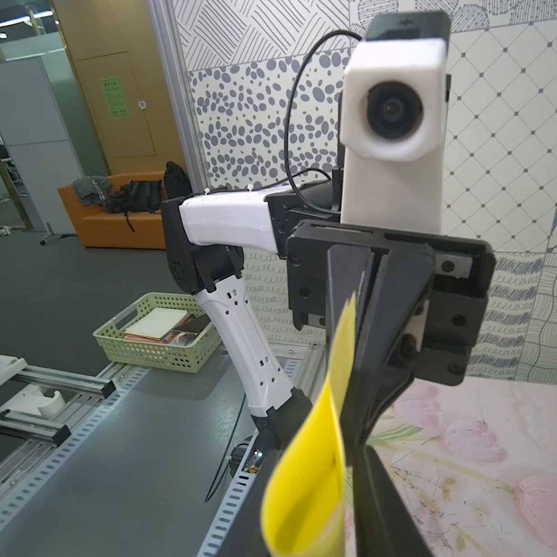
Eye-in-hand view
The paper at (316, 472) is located 3.2 cm from the end effector's fingertips.
